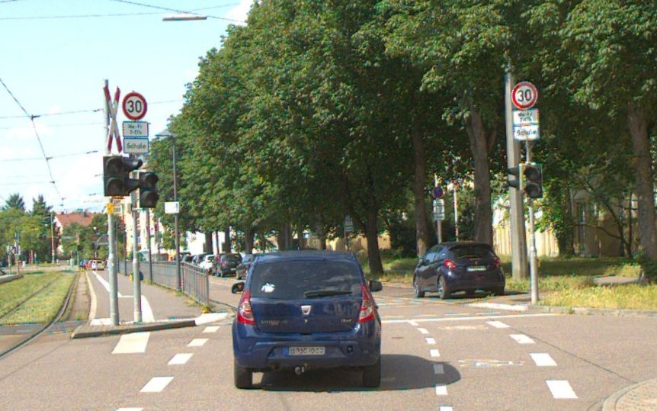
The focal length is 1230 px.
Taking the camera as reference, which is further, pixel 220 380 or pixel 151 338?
pixel 151 338

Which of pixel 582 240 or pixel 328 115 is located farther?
pixel 582 240

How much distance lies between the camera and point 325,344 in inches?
529

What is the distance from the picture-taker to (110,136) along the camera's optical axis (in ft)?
76.9

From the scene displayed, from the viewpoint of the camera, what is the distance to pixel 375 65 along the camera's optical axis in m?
37.3

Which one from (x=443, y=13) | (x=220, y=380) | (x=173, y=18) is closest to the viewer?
(x=220, y=380)

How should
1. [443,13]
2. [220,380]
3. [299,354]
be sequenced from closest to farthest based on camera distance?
[299,354] < [220,380] < [443,13]

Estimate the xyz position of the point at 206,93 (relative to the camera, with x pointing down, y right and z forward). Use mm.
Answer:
(-4580, -5205, 52774)

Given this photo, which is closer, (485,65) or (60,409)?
(60,409)

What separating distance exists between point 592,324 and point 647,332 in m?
1.82

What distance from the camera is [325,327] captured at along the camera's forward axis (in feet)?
44.4

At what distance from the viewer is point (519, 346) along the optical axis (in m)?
18.3

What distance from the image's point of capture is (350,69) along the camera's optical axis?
3933 centimetres

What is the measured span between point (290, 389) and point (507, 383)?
8.41 ft

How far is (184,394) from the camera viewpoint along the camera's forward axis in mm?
13521

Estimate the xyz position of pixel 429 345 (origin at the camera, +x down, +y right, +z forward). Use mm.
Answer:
(2028, 1532, 18674)

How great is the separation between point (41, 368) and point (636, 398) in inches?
329

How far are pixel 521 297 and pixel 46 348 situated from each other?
14240 millimetres

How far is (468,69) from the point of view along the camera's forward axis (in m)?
28.8

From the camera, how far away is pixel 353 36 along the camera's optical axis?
3648cm

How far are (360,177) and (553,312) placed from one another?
106 ft

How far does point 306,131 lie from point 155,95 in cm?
2111

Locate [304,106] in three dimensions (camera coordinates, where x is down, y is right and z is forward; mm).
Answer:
(-3219, -820, 41978)
